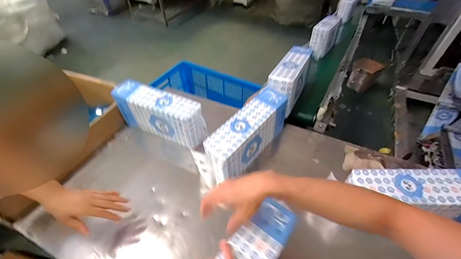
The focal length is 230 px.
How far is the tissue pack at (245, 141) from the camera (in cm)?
73.8
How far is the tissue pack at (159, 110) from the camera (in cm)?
81.8
